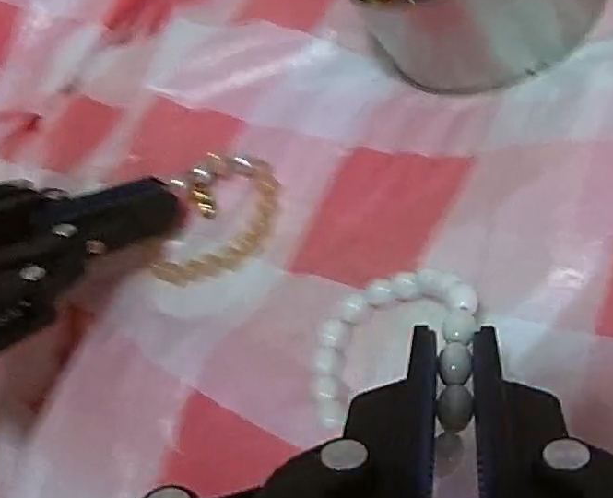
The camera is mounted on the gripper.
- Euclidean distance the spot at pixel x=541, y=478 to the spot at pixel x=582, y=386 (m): 0.054
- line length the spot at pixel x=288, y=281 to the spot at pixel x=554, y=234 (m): 0.092
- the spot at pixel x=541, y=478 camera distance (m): 0.073
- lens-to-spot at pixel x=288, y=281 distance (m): 0.197
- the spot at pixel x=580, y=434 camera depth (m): 0.114
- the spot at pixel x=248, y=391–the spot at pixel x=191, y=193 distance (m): 0.099
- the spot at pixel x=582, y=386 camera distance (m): 0.119
